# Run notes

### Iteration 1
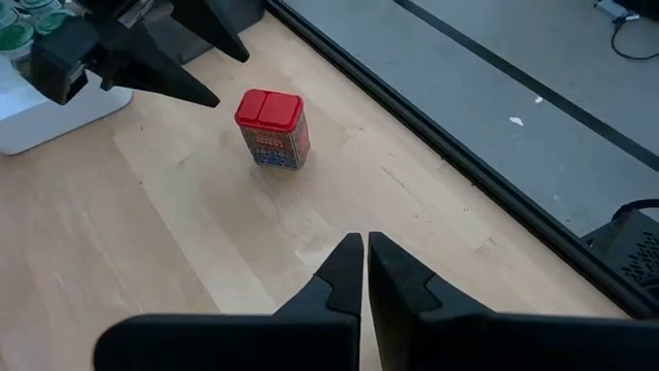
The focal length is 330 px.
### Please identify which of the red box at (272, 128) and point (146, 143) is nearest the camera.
the red box at (272, 128)


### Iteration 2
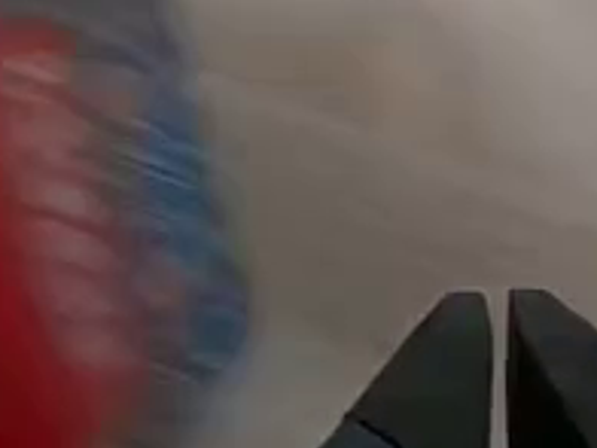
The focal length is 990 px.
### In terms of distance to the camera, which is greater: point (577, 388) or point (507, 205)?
point (507, 205)

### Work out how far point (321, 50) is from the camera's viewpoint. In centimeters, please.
approximately 13.5 cm

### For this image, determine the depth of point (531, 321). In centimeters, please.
approximately 9.4 cm


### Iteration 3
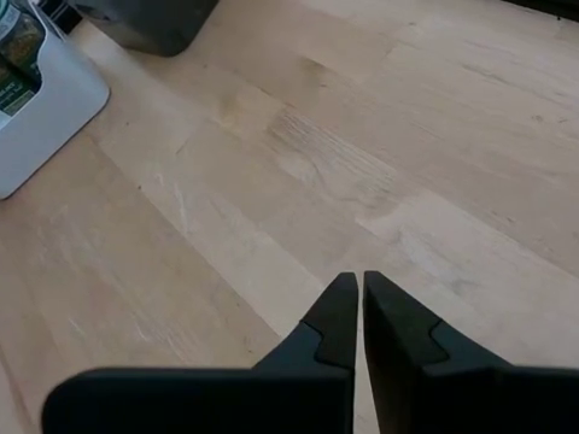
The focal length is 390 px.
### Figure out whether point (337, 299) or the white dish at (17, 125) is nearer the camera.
point (337, 299)

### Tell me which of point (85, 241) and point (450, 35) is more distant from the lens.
point (85, 241)

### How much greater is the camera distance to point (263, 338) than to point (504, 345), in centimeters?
approximately 6.1 cm


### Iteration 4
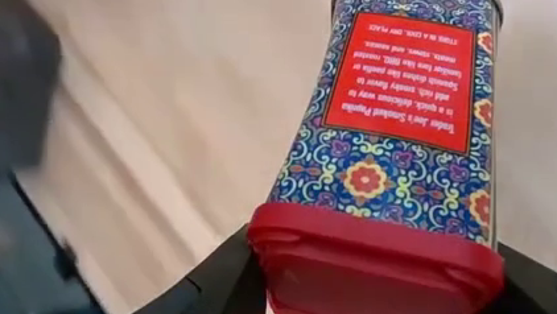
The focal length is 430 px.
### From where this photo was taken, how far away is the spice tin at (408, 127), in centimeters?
approximately 7.7 cm

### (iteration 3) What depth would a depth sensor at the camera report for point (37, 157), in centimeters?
approximately 43.2 cm

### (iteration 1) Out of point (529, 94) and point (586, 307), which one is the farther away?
point (529, 94)

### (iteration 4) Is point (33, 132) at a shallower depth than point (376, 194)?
no

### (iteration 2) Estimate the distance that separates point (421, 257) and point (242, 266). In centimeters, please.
approximately 2.6 cm

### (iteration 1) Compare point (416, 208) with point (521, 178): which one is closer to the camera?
point (416, 208)

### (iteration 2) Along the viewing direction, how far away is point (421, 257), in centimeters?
approximately 14.0 cm

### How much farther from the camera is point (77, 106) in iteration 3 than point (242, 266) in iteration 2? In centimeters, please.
27.8 cm

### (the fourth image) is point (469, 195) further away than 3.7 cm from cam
yes

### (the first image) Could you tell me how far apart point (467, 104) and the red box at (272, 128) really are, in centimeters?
approximately 138.2 cm

